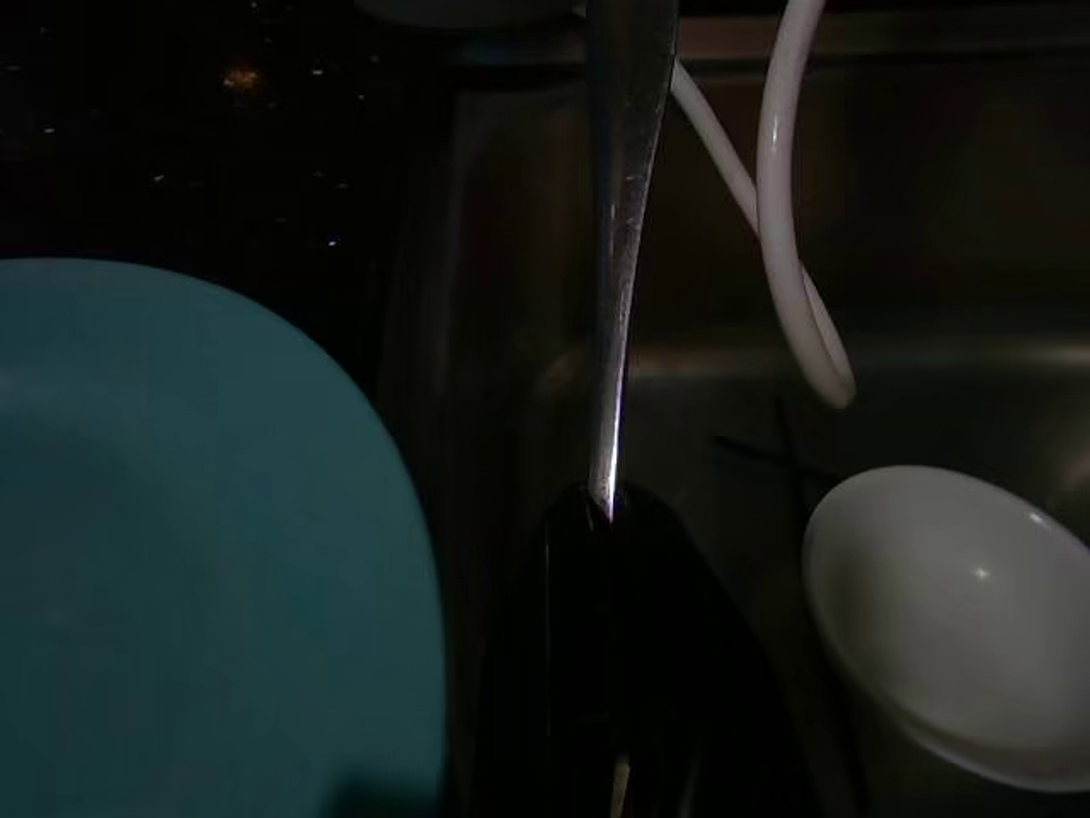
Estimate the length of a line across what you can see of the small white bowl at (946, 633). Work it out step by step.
Actual size ≈ 13.8 cm
Edges: (946, 471), (946, 759)
Apparent size = 759 - 471 = 288 px
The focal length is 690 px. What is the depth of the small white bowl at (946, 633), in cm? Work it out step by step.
Distance = focal length × actual size / apparent size = 690 × 13.8 / 288 = 33.1 cm
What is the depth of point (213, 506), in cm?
13.2
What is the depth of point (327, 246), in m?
0.191
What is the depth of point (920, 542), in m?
0.347
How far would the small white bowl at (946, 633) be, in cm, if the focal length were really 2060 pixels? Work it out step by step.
Distance = focal length × actual size / apparent size = 2060 × 13.8 / 288 = 98.7 cm
